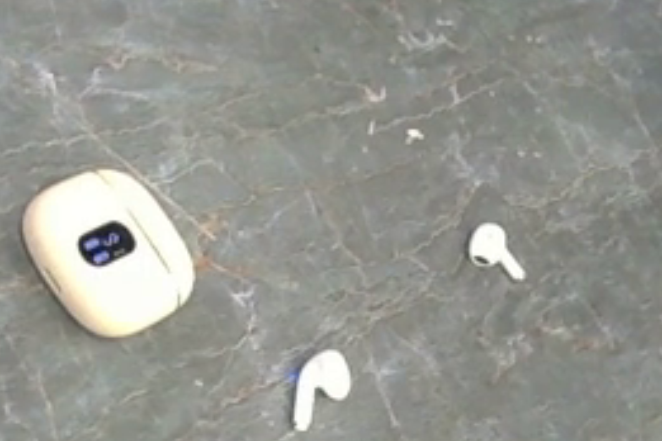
1. A scan reads the image's pixels row by row starting from the bottom. Which does it reach first, the small pale stemmed plastic earbud at pixel (x=490, y=244) or the white earbud at pixel (x=325, y=371)?
the white earbud
2. Would a coin placed midway between the white earbud at pixel (x=325, y=371) and the small pale stemmed plastic earbud at pixel (x=490, y=244) be on the right of the small pale stemmed plastic earbud at pixel (x=490, y=244) in the photo?
no
3. To protect a centred gripper from the white charging case at pixel (x=107, y=249), on which side should a bumper pad go, right or left?
left
4. After the white earbud at pixel (x=325, y=371) and the small pale stemmed plastic earbud at pixel (x=490, y=244) trade places, the small pale stemmed plastic earbud at pixel (x=490, y=244) ends up on which side of where it started in the image, left or right?
left
